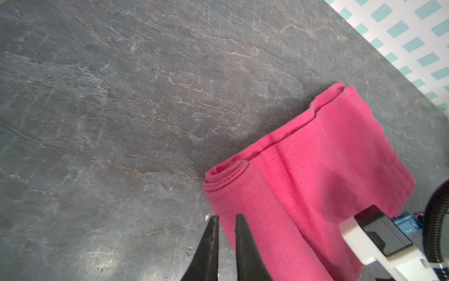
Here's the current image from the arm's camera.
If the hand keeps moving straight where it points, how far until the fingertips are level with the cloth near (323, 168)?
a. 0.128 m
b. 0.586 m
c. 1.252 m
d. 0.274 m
a.
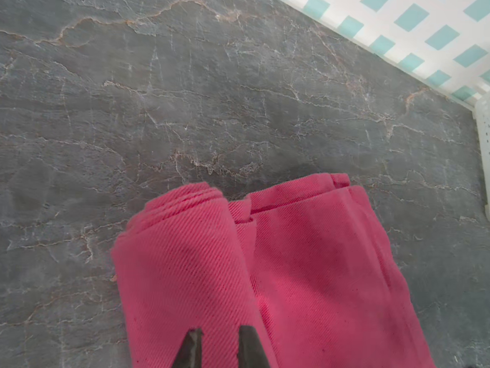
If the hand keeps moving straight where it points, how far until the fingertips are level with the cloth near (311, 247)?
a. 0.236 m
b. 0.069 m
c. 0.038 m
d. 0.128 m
d.
